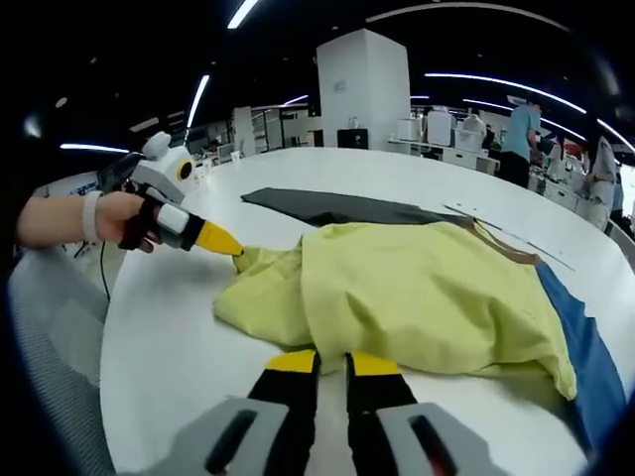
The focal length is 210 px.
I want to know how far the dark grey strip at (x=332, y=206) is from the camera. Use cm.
35.2 cm
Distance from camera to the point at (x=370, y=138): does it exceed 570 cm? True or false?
False
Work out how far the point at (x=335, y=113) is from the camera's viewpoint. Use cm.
250.7 cm
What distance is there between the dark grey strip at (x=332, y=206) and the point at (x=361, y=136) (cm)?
237.8 cm
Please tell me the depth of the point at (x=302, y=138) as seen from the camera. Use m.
5.227 m
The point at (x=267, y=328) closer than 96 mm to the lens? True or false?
False
